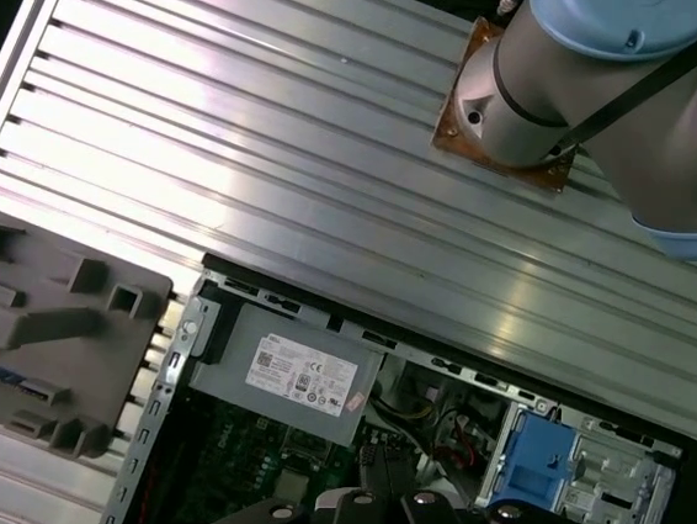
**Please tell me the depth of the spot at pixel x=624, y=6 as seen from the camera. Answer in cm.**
32.0 centimeters.

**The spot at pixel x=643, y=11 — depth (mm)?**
319 millimeters.

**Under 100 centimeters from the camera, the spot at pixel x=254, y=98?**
Yes.

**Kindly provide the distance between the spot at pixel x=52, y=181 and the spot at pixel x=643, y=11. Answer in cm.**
58.1 centimeters.

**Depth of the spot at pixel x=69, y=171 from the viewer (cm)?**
55.1 centimeters.

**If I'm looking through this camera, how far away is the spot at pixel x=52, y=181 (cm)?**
55.0 centimeters.

